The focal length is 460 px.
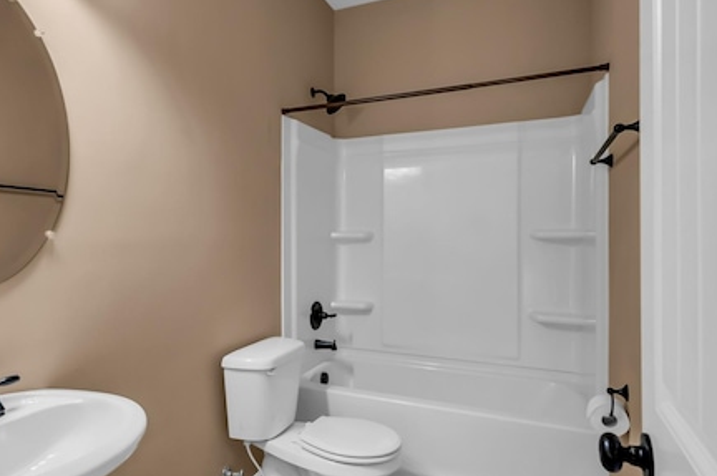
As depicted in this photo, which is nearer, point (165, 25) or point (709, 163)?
point (709, 163)

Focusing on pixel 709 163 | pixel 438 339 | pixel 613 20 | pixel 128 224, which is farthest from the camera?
pixel 438 339

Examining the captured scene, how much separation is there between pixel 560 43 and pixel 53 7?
8.61 feet

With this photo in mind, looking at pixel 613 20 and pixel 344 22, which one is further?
pixel 344 22

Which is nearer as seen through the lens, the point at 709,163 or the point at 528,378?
the point at 709,163

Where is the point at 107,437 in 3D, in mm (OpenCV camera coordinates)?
(-572, 451, 996)

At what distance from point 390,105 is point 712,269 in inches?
108

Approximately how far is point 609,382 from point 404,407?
0.86 m

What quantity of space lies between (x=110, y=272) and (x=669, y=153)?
57.7 inches

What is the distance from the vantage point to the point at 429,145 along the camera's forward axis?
3.02 meters

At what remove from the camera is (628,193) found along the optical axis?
1628 millimetres

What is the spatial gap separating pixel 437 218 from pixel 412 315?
0.64 m

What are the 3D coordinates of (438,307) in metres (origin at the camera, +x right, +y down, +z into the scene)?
(0.48, 0.43, 2.98)

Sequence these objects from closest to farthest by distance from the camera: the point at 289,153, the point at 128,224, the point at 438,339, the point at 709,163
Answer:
1. the point at 709,163
2. the point at 128,224
3. the point at 289,153
4. the point at 438,339

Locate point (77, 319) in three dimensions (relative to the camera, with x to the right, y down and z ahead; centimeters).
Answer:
(-86, 25, 132)

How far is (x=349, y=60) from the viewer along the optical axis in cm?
324

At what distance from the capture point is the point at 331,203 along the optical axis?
3099mm

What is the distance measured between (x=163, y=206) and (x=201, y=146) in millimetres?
341

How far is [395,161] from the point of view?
10.1 ft

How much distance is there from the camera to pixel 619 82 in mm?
1812

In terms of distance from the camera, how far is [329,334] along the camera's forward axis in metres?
3.04

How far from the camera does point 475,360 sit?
289 cm

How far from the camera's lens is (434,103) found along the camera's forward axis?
3063 mm
